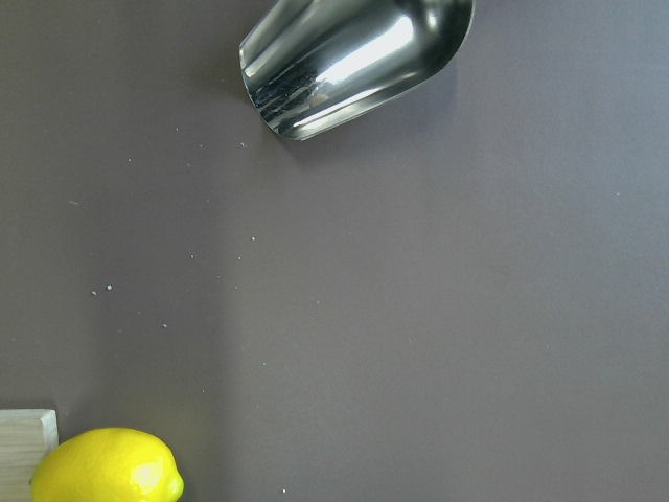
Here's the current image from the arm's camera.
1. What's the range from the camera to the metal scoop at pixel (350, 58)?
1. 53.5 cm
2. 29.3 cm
2
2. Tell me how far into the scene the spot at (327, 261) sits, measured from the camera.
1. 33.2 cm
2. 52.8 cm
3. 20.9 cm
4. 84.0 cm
1
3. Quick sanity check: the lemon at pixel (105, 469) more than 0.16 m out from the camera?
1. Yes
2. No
1
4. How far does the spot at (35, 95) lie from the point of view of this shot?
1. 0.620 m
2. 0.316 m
2
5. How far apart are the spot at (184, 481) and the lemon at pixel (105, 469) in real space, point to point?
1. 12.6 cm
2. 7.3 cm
2
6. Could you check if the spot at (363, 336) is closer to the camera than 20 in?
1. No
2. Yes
2
